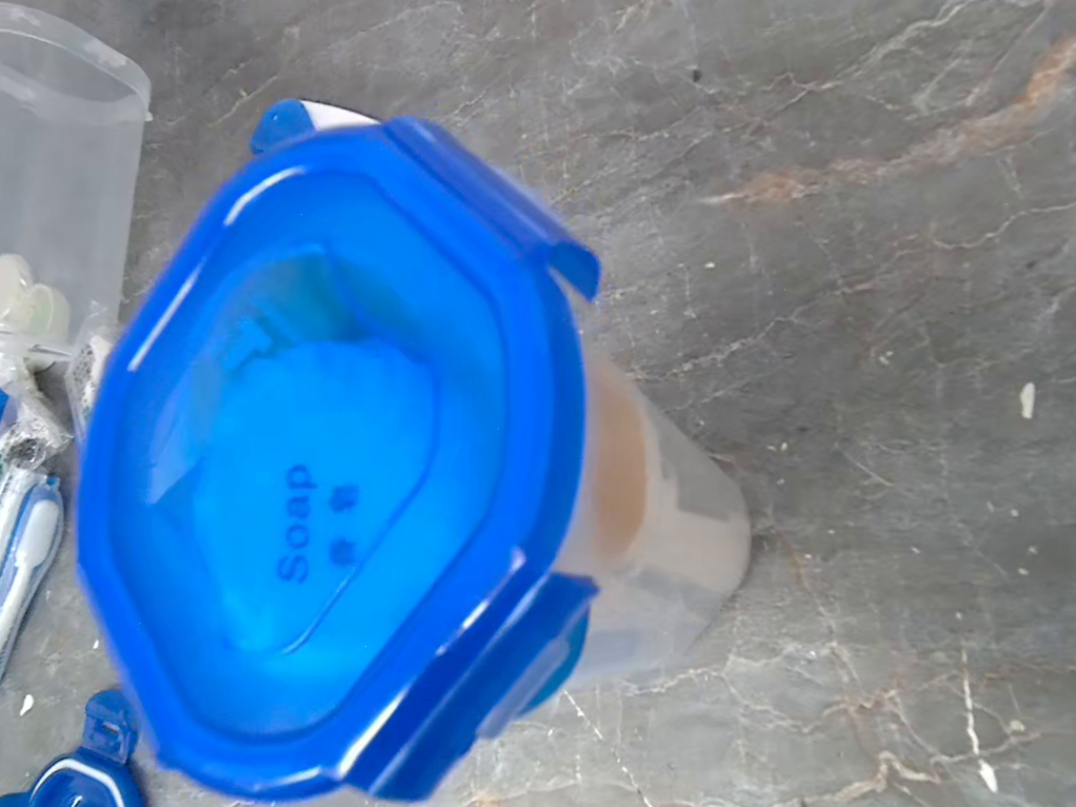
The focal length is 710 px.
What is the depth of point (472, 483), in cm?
8.2
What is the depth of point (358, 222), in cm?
9.9
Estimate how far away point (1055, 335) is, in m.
0.185
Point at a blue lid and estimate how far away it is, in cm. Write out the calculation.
Position in the image: (335, 437)
Endpoints: (331, 787), (342, 129)
Size in the image = √((342 - 331)² + (787 - 129)²) = 658 px
True size ≈ 8.2 cm
Distance = focal length · true size / size in the image = 710 · 8.2 / 658 = 8.8 cm
